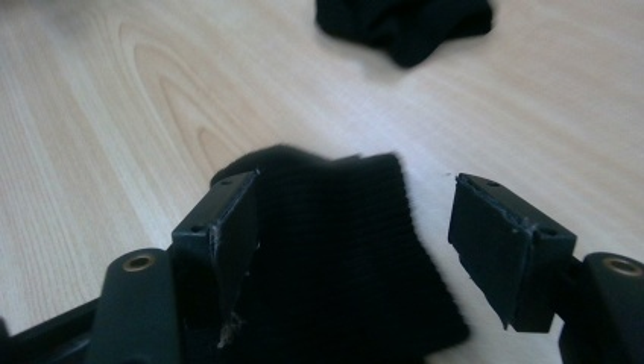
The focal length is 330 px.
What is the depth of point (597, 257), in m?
0.063
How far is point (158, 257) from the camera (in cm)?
6.6
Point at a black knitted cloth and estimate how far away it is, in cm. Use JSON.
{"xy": [406, 26], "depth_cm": 16.6}
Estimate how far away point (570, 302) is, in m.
0.063
